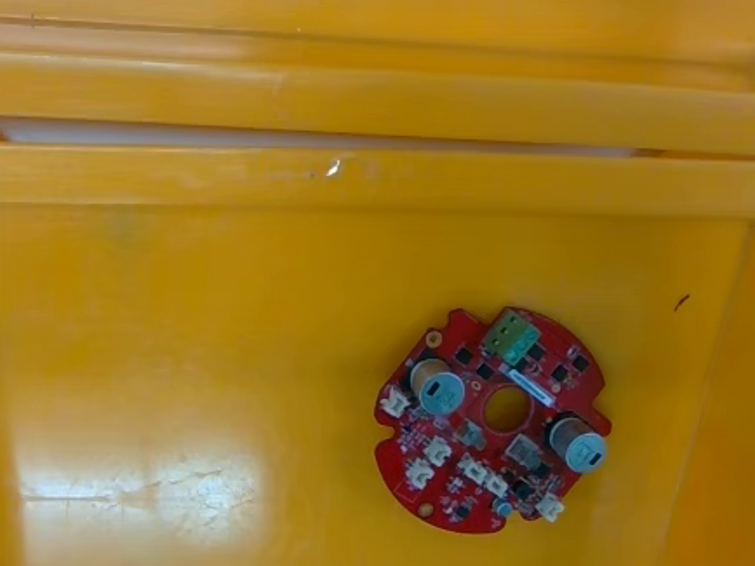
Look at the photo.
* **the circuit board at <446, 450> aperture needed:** 4 inches.
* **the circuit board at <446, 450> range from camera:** 10 inches.
